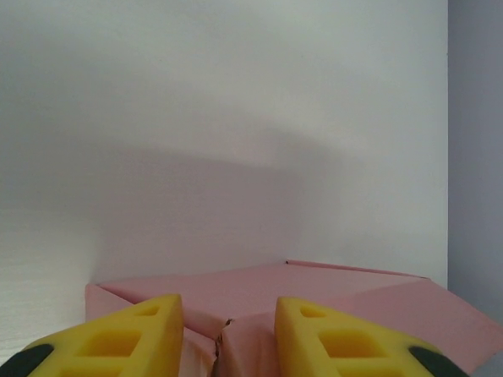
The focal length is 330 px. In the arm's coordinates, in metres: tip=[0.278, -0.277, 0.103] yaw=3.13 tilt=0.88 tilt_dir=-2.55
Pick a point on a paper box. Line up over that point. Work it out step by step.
Paper box: pixel (300, 286)
Going straight down, the gripper lands at: (236, 312)
Offset right in the picture ≈ 0.065 m
Offset up in the picture ≈ -0.012 m (measured parallel to the ground, though from here the point appears above the landing spot)
Picture right, in the arm's axes = (cos(yaw), sin(yaw)) = (cos(3.13), sin(3.13)) = (-1.000, 0.012)
Picture up, in the arm's axes = (-sin(yaw), cos(yaw)) = (-0.012, -1.000)
Move = offset right × picture right + offset up × picture up = 0.065 × (-1.000, 0.012) + (-0.012) × (-0.012, -1.000) = (-0.065, 0.013) m
Target = tip + move = (0.278, -0.277) + (-0.065, 0.013) = (0.213, -0.264) m
Length of the move = √((-0.065)² + 0.013²) = 0.066 m
Lined up before the move (within 0.02 m)? 0.066 ≥ 0.02, so no
